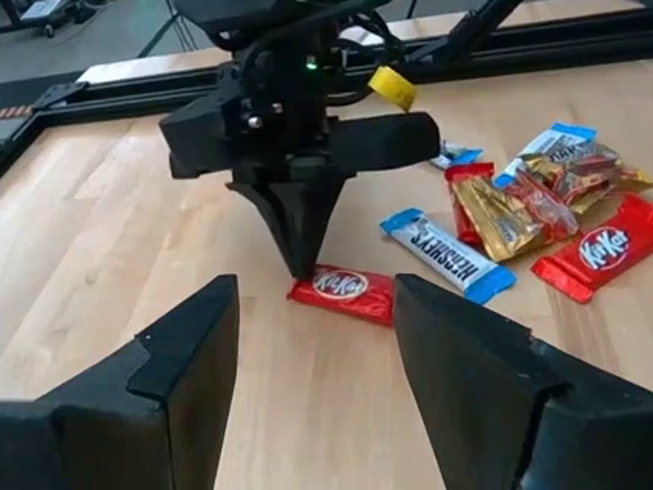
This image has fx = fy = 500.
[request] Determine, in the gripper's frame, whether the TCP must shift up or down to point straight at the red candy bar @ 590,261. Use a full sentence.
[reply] In the end effector's frame, the vertical direction toward the red candy bar @ 590,261 is down.
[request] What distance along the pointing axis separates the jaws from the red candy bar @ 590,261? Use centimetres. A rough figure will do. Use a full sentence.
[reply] The gripper's remaining advance to be level with the red candy bar @ 590,261 is 18 centimetres.
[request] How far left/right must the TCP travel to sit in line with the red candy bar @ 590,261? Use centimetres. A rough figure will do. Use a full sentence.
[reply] In the left-right direction, the red candy bar @ 590,261 is displaced from the claw by 19 centimetres to the right.
